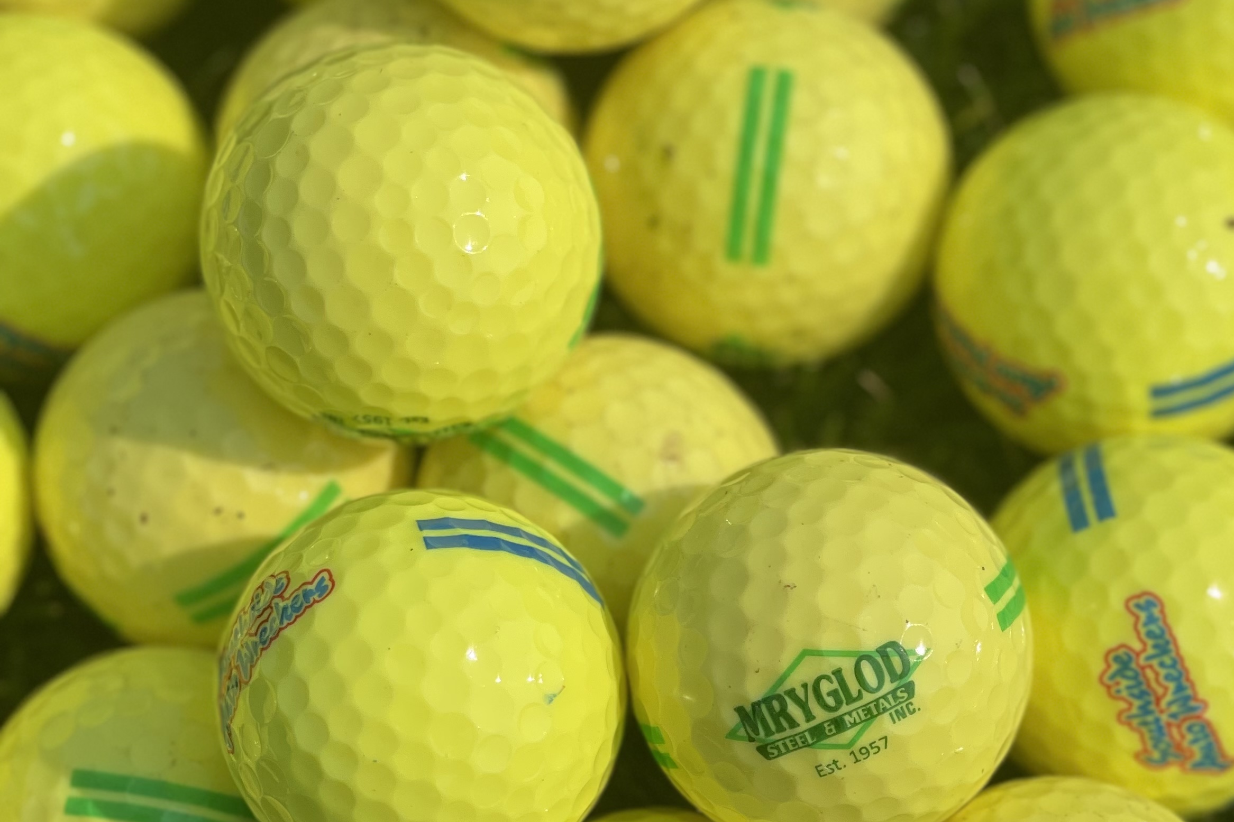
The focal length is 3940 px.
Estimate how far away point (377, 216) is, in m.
0.399
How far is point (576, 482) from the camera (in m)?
0.425
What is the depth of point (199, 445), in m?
0.424
